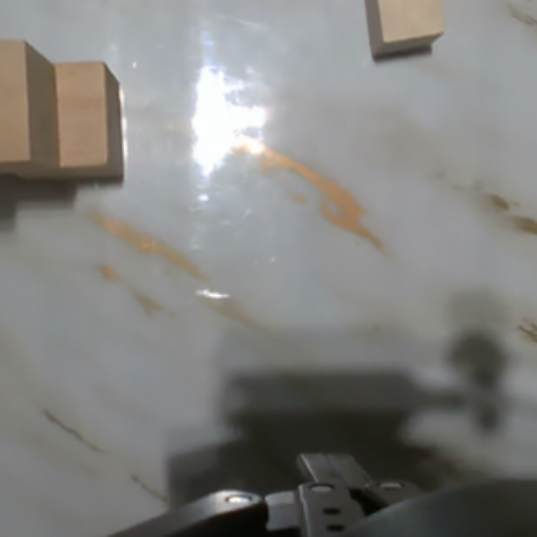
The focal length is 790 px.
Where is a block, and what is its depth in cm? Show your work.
Location: (396, 28)
Endpoints: (368, 19), (441, 9)
Size in the image = sqrt((441 - 368)^2 + (19 - 9)^2) = 74 px
Real size ≈ 3.4 cm
Distance from the camera = focal length * real size / size in the image = 790 * 3.4 / 74 = 36.3 cm
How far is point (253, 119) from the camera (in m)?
0.413
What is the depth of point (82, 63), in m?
0.366
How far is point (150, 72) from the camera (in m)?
0.413
